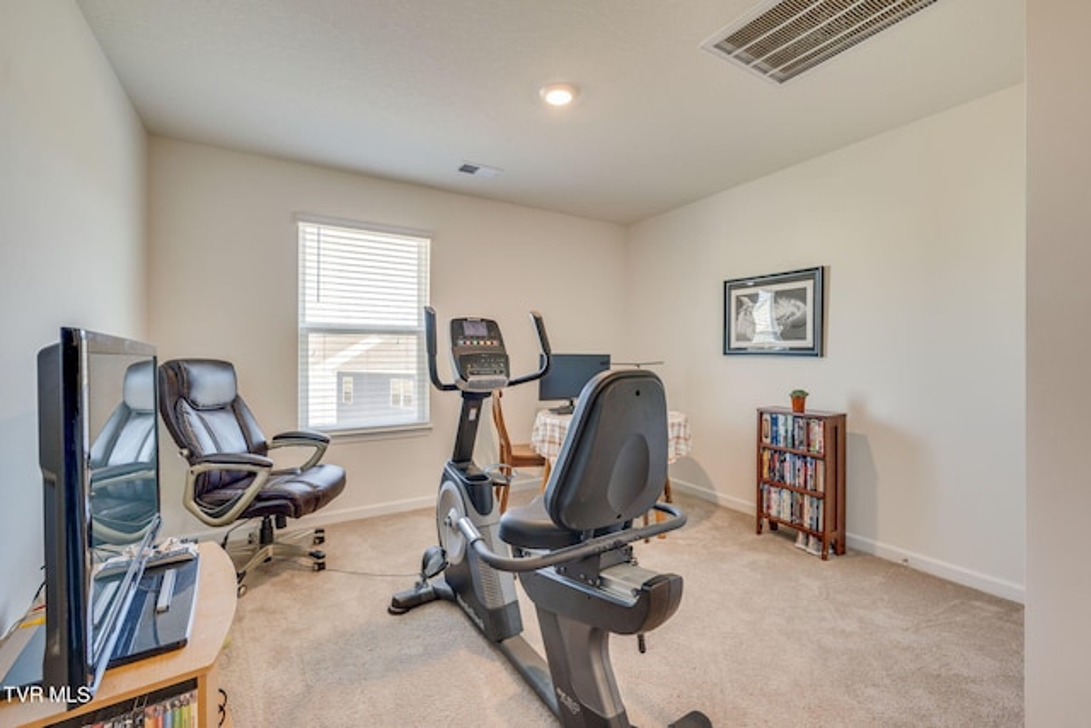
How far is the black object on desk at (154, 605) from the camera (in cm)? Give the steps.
Endpoints: (197, 555), (109, 667)
Real size ≈ 36.0 cm
Size in pixels = sqrt((197 - 109)^2 + (667 - 555)^2) = 142 px
Focal length ≈ 490 px
Depth = focal length * real size / size in pixels = 490 * 36.0 / 142 = 124.2 cm
